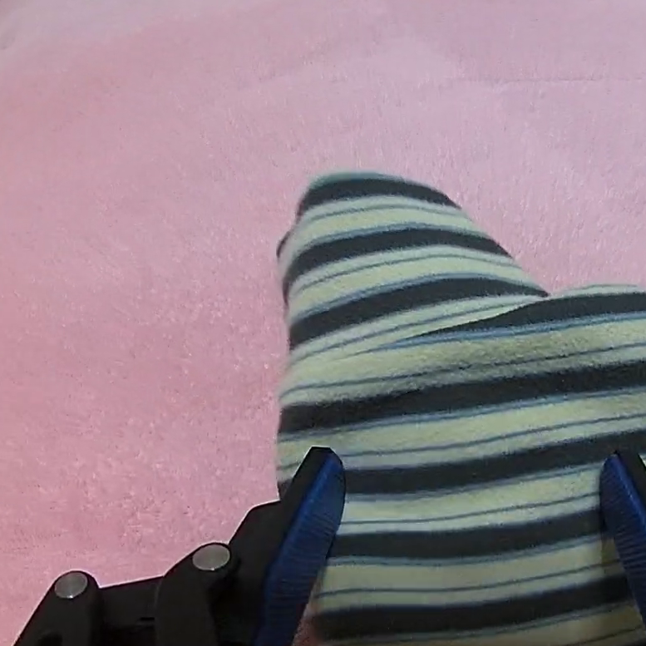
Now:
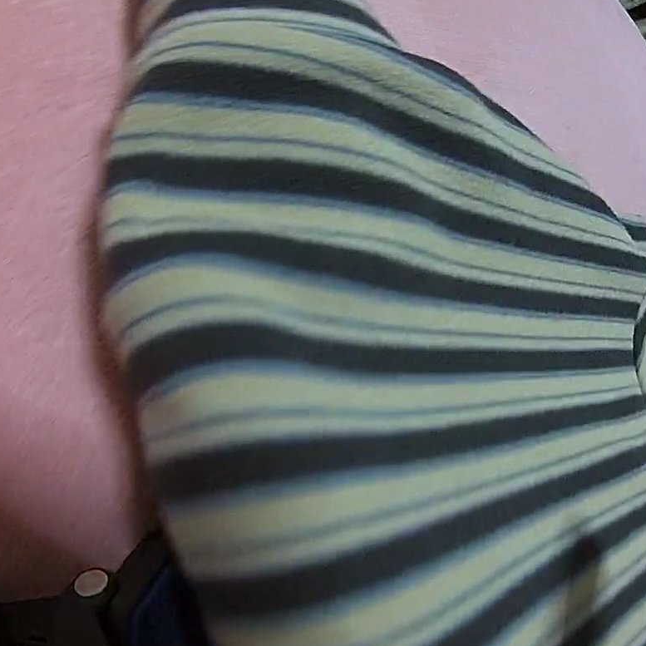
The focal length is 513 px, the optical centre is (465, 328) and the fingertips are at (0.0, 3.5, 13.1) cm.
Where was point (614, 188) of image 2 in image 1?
out of view
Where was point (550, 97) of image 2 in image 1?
out of view
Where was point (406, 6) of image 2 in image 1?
[559, 165]
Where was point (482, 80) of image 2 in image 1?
out of view
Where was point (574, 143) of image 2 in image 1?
out of view
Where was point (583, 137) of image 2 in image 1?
out of view
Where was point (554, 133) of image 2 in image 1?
out of view
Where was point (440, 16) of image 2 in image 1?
[602, 156]
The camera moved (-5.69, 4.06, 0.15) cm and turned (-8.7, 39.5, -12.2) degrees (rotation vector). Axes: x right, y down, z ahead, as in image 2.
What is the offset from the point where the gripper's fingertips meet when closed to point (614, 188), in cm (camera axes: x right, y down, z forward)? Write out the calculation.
Match in image 1: out of view, so can't triangulate
Estimated depth ≈ 33.4 cm
Right of the camera ≈ 10.3 cm
Down from the camera ≈ -9.7 cm
From the fingertips = (right, down, depth) - fingertips = (10.3, -9.7, 33.4) - (0.0, 3.5, 13.1) = (10.3, -13.2, 20.3) cm
If I closed now, would that point be between the fingertips? no
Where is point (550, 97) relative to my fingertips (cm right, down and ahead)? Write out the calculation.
Match in image 1: out of view, so can't triangulate
Estimated depth ≈ 31.3 cm
Right of the camera ≈ 5.7 cm
Down from the camera ≈ -15.4 cm
From the fingertips = (right, down, depth) - fingertips = (5.7, -15.4, 31.3) - (0.0, 3.5, 13.1) = (5.7, -18.9, 18.2) cm
If I closed now, would that point be between the fingertips? no
